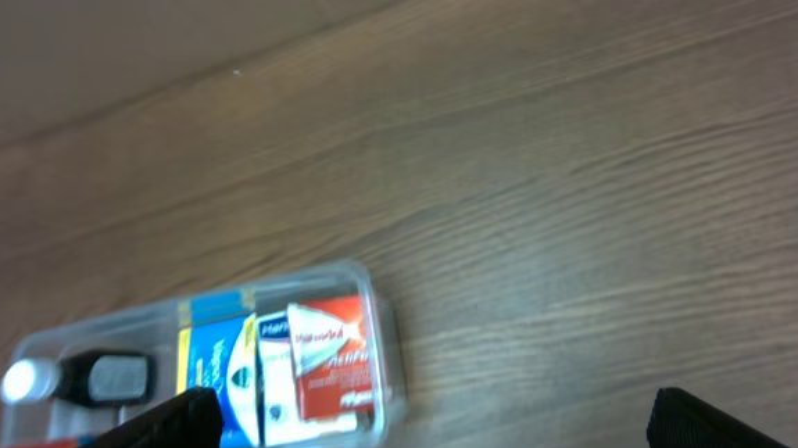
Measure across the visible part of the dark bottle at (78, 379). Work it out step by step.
Physical size: about 4.2 cm
Opposite edges: (78, 354), (78, 404)
Apparent size = 404 - 354 = 50 px
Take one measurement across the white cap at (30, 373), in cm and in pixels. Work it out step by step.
Physical size: about 3.2 cm
Opposite edges: (30, 359), (30, 401)
Apparent size = 401 - 359 = 42 px
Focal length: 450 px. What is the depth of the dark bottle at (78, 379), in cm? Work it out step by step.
Depth = focal length * physical size / apparent size = 450 * 4.2 / 50 = 37.8 cm
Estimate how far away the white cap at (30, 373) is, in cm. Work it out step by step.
Depth = focal length * physical size / apparent size = 450 * 3.2 / 42 = 34.3 cm
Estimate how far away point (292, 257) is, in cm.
45.7
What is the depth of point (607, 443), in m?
0.350
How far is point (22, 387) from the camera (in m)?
0.348
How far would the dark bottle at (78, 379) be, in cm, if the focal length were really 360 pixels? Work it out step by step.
Depth = focal length * physical size / apparent size = 360 * 4.2 / 50 = 30.2 cm
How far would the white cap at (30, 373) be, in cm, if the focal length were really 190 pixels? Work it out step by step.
Depth = focal length * physical size / apparent size = 190 * 3.2 / 42 = 14.5 cm
